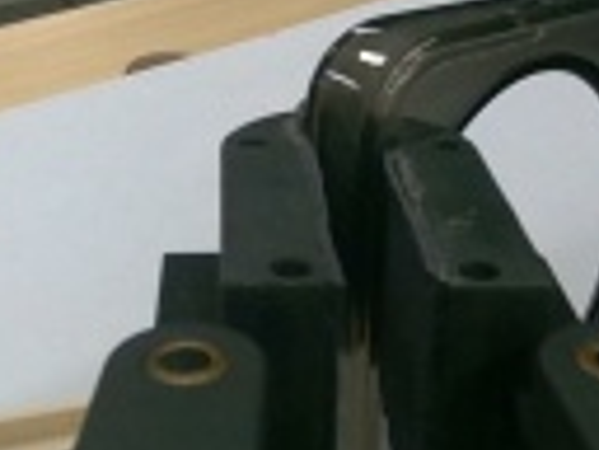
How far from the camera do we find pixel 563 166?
1.518 ft

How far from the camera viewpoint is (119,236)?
1.257 ft

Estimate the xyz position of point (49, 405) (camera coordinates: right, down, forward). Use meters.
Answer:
(-0.075, 0.053, 0.304)

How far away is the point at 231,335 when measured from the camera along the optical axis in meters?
0.072

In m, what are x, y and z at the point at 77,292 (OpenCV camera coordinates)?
(-0.078, 0.023, 0.356)

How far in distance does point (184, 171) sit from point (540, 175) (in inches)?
6.24

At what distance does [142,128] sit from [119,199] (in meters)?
0.051

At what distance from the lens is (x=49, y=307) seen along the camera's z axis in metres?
0.349

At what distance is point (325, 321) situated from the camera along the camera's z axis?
0.077 meters

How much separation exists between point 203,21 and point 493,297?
1.663 feet

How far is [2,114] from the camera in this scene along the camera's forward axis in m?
0.431

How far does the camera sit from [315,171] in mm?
97

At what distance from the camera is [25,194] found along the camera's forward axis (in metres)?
0.392

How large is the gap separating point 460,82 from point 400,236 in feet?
0.098

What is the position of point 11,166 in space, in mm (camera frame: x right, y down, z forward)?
(-117, -24, 404)

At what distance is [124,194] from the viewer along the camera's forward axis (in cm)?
40.1
